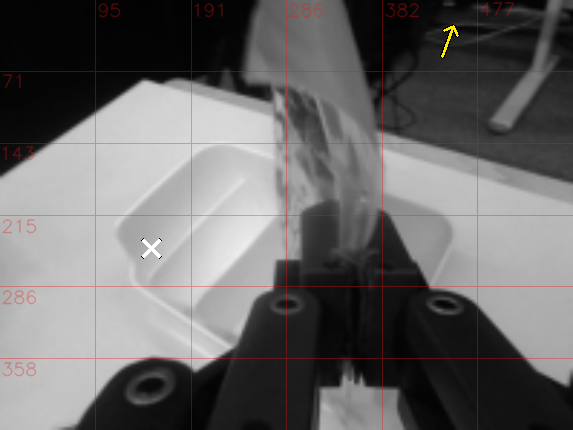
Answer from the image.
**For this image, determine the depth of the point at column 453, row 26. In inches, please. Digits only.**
73.7

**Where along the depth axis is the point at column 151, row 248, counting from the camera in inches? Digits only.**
14.3

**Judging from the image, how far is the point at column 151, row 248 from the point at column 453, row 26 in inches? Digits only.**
76.9

